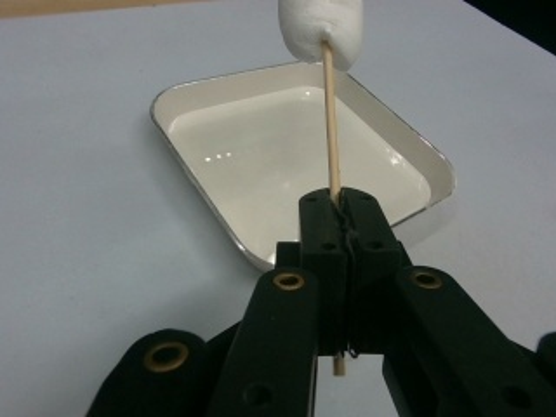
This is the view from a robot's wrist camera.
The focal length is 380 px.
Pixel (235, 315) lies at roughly 17 cm from the camera.
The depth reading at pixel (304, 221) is 9 cm.
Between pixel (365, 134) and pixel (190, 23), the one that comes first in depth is pixel (365, 134).
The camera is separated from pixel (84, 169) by 21 cm.
